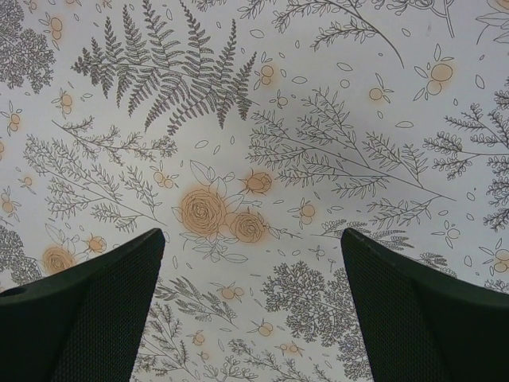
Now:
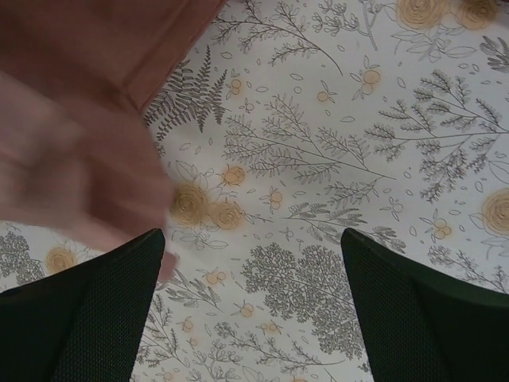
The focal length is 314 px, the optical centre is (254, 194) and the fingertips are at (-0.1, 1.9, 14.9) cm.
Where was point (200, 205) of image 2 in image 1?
[217, 213]
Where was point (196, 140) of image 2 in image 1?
[215, 137]
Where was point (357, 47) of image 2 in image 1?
[428, 32]
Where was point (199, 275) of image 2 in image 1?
[213, 289]
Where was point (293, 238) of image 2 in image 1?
[324, 257]
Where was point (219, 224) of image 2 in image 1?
[238, 235]
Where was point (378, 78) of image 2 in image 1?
[451, 74]
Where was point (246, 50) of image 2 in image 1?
[283, 28]
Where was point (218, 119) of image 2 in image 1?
[242, 114]
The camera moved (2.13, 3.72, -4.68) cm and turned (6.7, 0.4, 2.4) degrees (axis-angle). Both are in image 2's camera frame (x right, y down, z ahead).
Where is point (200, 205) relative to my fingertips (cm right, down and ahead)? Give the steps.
Same point in image 1: (217, 213)
Lens distortion: small
Without the rotation = (217, 213) rotated by (-6.7, -0.4, -2.4) degrees = (216, 252)
Disparity in y = 252 − 205 = 47 px
Pixels from centre = 252 − 194 = 58 px
Depth = (focal length × move down − pixels from centre × move ahead) / disparity = (314 × 3.72 − 58 × (-4.68)) / 47 = (1168.08 − (-271.44)) / 47 = 1439.52 / 47 = 30.6 cm
Right of the camera = (x − centre x) × depth / focal length = (200 − 254) × 30.6 / 314 = -5.3 cm
Down from the camera = (y − centre y) × depth / focal length = (205 − 194) × 30.6 / 314 = 1.1 cm
Offset = (right, down, depth) − fingertips = (-5.3, 1.1, 30.6) − (-0.1, 1.9, 14.9) = (-5.2, -0.8, 15.7) cm
Is that point where the fingertips would close? no
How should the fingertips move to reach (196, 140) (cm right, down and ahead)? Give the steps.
Same point in image 1: (215, 137)
Lens distortion: small
Without the rotation = (215, 137) rotated by (-6.7, -0.4, -2.4) degrees = (212, 176)
Disparity in y = 176 − 140 = 36 px
Pixels from centre = 176 − 194 = -18 px
Depth = (focal length × move down − pixels from centre × move ahead) / disparity = (314 × 3.72 − (-18) × (-4.68)) / 36 = (1168.08 − 84.24) / 36 = 1083.84 / 36 = 30.1 cm
Right of the camera = (x − centre x) × depth / focal length = (196 − 254) × 30.1 / 314 = -5.6 cm
Down from the camera = (y − centre y) × depth / focal length = (140 − 194) × 30.1 / 314 = -5.2 cm
Offset = (right, down, depth) − fingertips = (-5.6, -5.2, 30.1) − (-0.1, 1.9, 14.9) = (-5.5, -7.1, 15.2) cm
Is that point where the fingertips would close? no
